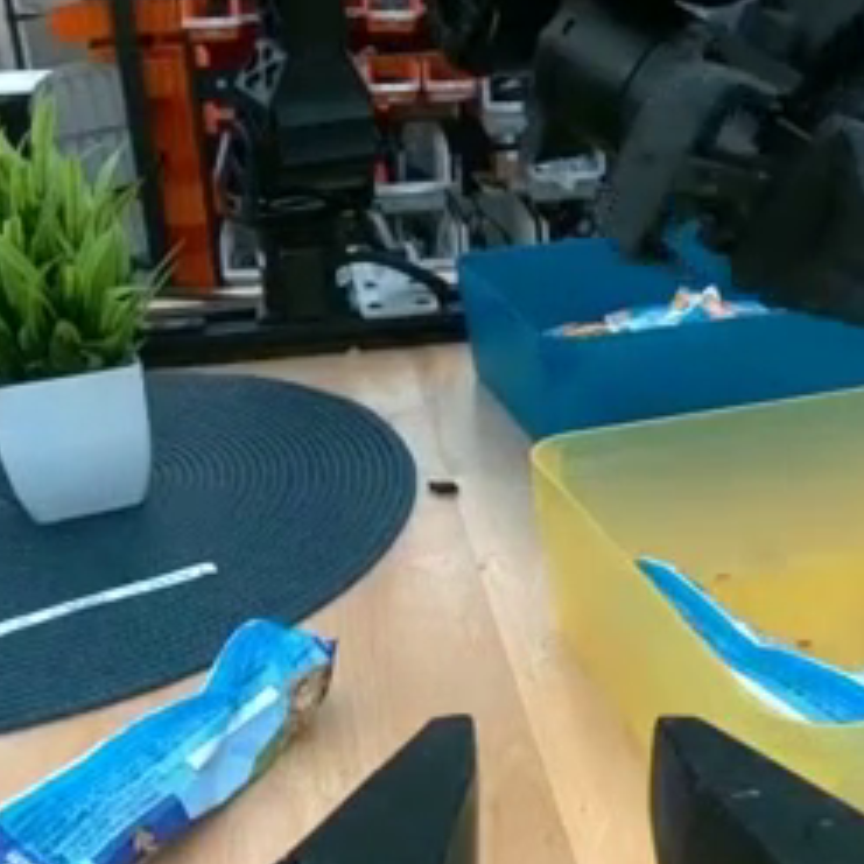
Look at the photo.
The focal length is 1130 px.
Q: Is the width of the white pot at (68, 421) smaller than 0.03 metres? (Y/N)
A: N
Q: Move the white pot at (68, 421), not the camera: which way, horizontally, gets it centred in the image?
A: Right
